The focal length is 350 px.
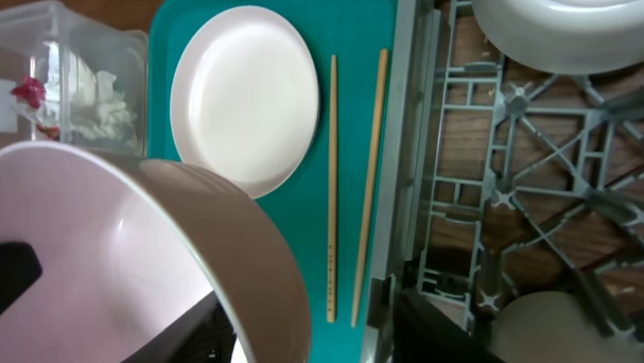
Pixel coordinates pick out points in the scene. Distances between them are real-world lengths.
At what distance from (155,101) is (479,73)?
13.85 inches

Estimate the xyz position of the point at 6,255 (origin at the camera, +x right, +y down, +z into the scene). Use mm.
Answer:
(-100, 23, 105)

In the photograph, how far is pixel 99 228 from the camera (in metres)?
0.12

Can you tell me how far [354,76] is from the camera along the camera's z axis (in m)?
0.29

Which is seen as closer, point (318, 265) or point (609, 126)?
point (609, 126)

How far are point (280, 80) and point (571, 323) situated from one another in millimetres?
280

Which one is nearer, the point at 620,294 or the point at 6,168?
the point at 6,168

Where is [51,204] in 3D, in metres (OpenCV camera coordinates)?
(-0.086, 0.007, 0.107)

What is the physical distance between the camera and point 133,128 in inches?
16.75

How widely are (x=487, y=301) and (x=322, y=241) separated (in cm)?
16.9

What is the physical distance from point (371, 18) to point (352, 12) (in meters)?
0.02

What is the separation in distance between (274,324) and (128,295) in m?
0.09

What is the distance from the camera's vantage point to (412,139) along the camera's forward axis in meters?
0.20

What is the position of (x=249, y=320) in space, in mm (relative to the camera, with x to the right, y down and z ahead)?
(-14, 28, 68)

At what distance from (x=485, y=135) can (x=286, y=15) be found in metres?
0.21

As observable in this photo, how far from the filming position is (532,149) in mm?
233

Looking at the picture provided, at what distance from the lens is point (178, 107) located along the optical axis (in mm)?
378

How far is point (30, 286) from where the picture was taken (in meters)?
0.12

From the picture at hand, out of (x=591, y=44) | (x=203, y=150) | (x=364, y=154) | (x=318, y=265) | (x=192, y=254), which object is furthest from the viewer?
(x=203, y=150)

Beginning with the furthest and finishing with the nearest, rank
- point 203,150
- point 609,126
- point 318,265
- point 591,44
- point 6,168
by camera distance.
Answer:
point 203,150
point 318,265
point 609,126
point 591,44
point 6,168

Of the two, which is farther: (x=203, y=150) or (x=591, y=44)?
(x=203, y=150)

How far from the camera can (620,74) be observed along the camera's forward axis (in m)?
0.21

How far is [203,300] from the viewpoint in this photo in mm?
81
